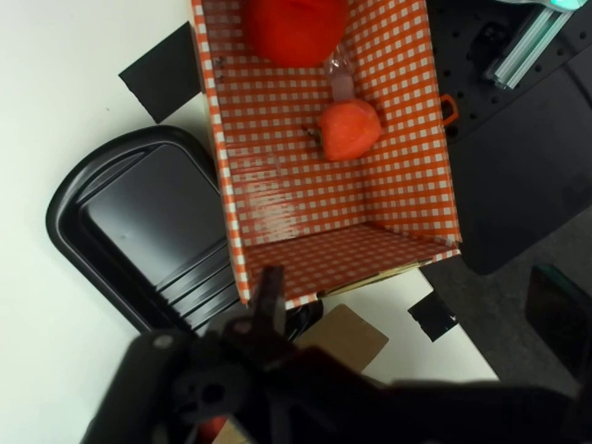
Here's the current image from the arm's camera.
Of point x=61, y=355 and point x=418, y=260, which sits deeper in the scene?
point x=61, y=355

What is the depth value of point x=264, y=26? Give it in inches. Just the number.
13.1

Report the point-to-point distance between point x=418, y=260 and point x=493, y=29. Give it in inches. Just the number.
10.1

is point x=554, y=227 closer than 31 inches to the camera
yes

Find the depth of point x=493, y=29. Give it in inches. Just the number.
16.9

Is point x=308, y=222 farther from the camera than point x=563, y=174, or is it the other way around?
point x=563, y=174

